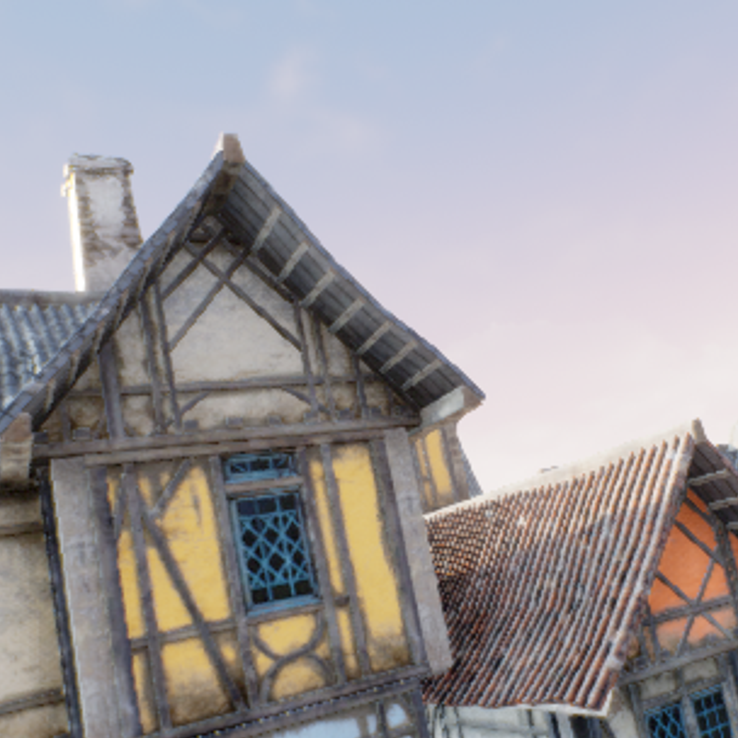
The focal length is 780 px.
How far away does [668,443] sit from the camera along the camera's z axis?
32.8 ft

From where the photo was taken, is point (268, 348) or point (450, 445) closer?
point (268, 348)

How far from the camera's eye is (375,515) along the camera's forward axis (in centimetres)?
924

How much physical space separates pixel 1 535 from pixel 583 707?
6.56 m

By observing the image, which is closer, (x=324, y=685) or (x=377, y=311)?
(x=324, y=685)

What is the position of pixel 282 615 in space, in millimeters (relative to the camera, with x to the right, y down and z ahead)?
(-928, 2734, 8360)

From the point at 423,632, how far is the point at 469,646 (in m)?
2.75

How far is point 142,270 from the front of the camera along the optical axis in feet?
26.5

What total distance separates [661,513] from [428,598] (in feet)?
10.1

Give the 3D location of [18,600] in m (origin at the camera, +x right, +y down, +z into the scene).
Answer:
(-3.65, 2.48, 8.27)

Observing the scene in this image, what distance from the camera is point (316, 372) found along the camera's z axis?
9.53 m

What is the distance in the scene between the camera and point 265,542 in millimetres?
8607

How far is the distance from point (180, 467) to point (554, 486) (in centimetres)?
618

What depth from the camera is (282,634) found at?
8.33 metres

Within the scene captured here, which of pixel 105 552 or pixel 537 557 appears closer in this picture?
pixel 105 552

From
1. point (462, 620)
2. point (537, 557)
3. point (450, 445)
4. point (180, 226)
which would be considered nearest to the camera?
point (180, 226)

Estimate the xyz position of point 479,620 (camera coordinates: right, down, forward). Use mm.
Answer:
(1732, 3943, 11596)

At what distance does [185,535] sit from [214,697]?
5.63ft

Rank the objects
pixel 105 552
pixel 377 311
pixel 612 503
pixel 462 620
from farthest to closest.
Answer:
pixel 462 620 → pixel 612 503 → pixel 377 311 → pixel 105 552

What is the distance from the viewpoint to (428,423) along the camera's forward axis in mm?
9673

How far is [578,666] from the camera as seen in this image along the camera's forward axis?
28.5ft

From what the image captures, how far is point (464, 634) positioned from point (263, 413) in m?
5.22

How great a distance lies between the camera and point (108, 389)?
843 centimetres
